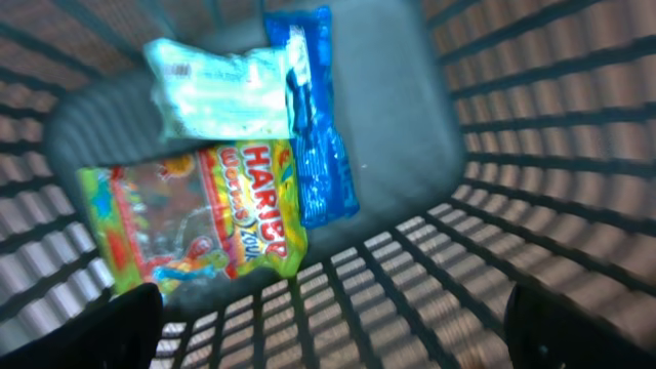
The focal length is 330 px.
Tell me the distance between the camera and the basket.
A) 348 millimetres
B) 164 millimetres
A)
How long is the colourful packet near <195, 213>, as best you can tell?
A) 347 millimetres
B) 181 millimetres
B)
Can I get the width of the pale green packet near <219, 93>?
A) 48 millimetres
B) 74 millimetres
B)
With the gripper opened to 200 millimetres, will the colourful packet near <195, 213> fit between the fingers?
A) No
B) Yes
B)
What's the z-distance of the pale green packet near <219, 93> from the camera?
A) 1161 millimetres
B) 731 millimetres
C) 460 millimetres
D) 290 millimetres
D)
How long is the pale green packet near <219, 93> at its longest point?
A) 28 millimetres
B) 57 millimetres
C) 237 millimetres
D) 116 millimetres
D)
